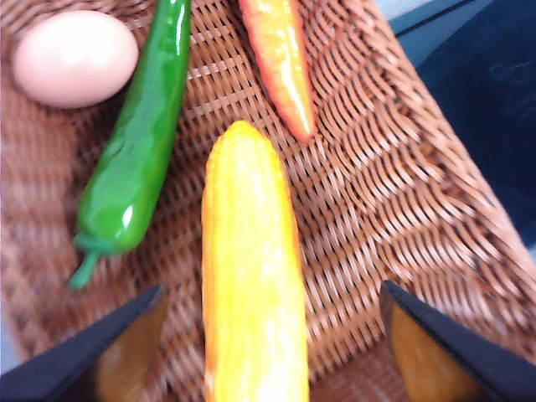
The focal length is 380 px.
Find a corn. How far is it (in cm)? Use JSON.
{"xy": [252, 277], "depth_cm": 16.2}
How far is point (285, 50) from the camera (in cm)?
20.4
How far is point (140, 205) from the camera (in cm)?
18.3
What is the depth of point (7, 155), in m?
0.166
